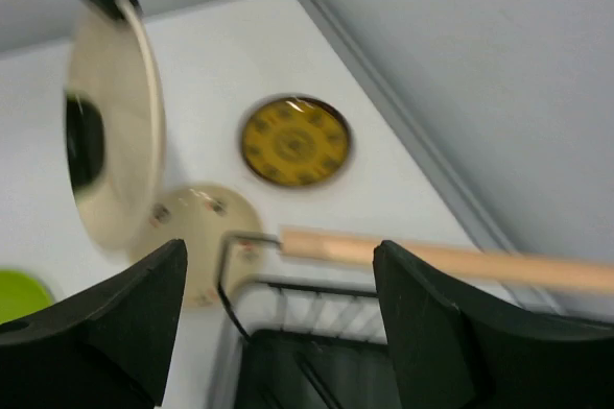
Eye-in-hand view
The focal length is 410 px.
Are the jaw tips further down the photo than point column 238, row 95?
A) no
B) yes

B)

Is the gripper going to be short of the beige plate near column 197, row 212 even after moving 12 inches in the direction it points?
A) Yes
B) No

B)

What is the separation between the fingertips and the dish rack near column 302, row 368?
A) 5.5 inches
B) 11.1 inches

B)

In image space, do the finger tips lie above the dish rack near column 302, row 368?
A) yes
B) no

A)

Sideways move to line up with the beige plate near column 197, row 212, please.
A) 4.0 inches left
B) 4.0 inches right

A)

